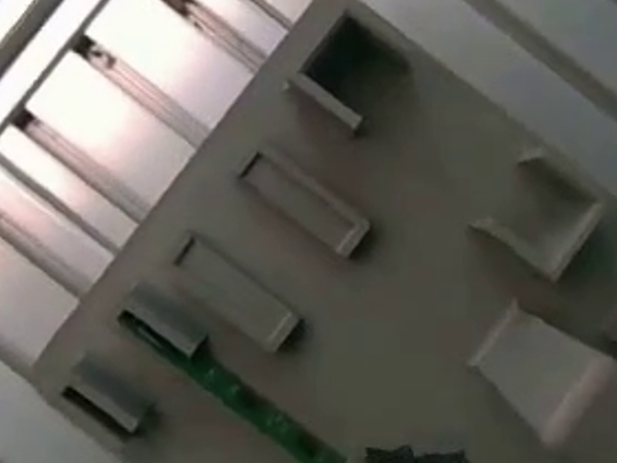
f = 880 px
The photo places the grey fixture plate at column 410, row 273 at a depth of 0.361 metres.
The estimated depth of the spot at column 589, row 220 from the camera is 0.322 metres.
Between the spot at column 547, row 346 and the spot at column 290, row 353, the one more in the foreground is the spot at column 547, row 346.
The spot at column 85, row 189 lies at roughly 0.373 metres from the camera.
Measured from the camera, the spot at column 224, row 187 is 0.361 metres away.
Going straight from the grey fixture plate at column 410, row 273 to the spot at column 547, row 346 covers 0.087 metres.
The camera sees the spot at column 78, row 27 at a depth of 0.370 metres.
